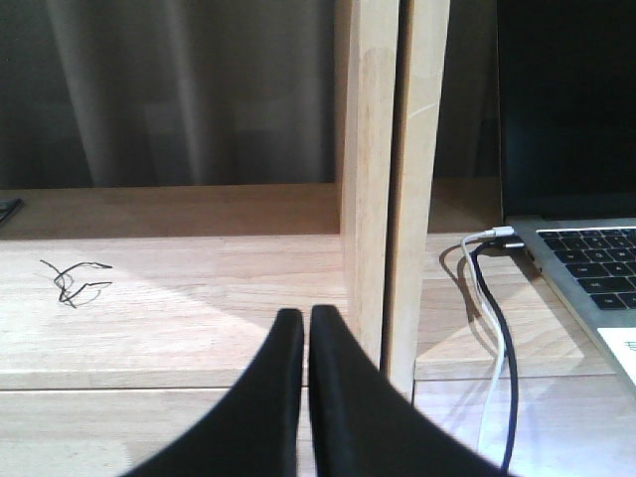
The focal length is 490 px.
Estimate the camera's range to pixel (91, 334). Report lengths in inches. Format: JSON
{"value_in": 14.0}
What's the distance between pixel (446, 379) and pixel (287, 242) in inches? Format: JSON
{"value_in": 7.3}
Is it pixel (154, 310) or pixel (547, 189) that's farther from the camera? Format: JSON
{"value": "pixel (547, 189)"}
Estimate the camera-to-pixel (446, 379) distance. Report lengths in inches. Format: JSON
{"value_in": 13.6}
